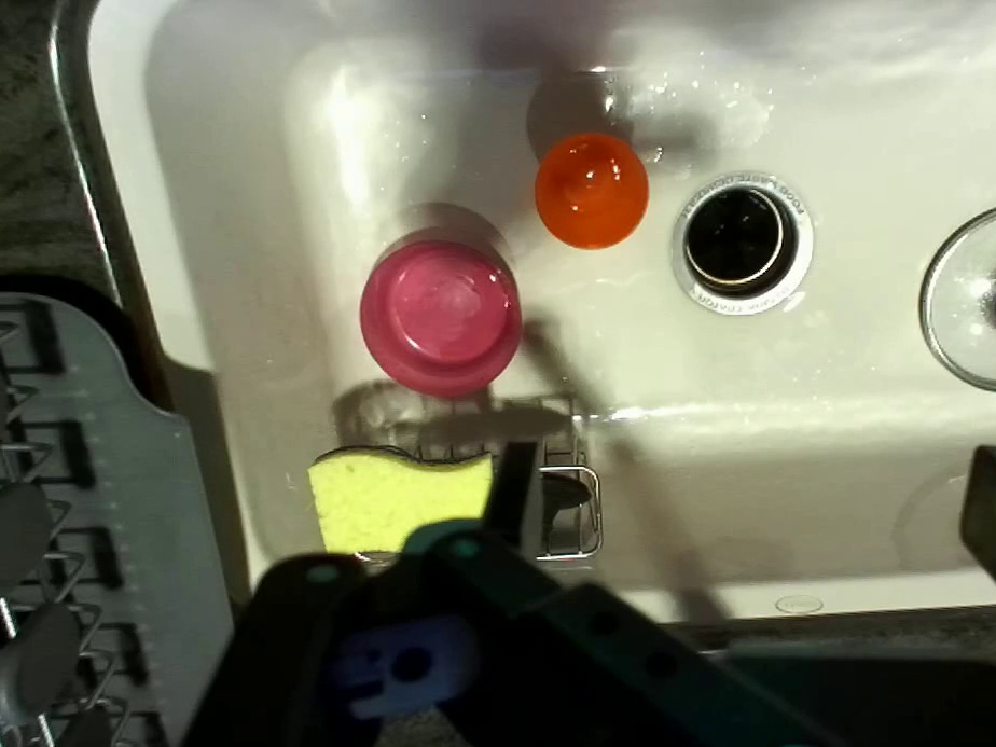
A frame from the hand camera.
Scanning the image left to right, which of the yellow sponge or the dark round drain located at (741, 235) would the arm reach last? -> The dark round drain
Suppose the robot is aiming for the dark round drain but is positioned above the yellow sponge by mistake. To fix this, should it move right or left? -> Right
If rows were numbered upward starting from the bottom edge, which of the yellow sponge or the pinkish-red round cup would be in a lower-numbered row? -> The yellow sponge
